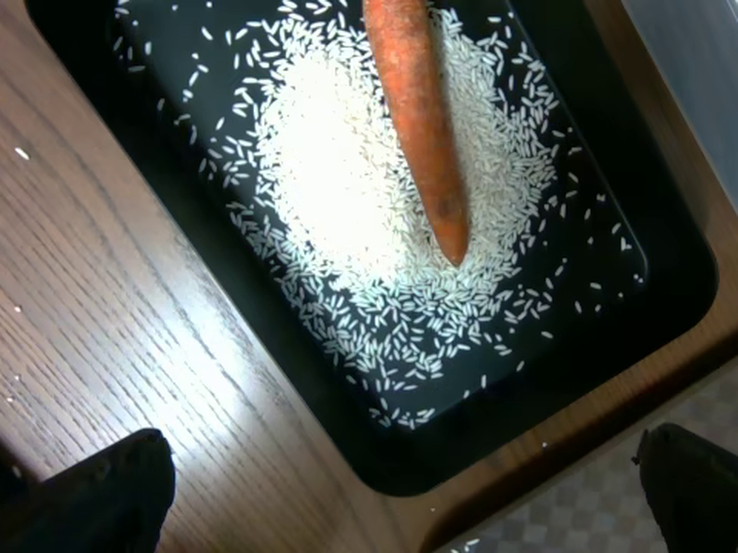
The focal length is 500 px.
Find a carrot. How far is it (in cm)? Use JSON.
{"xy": [397, 25], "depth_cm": 20.4}
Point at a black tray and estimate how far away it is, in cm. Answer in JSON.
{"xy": [405, 460], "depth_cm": 25.1}
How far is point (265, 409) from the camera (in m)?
0.259
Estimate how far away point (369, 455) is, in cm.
24.6
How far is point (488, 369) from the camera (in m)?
0.260
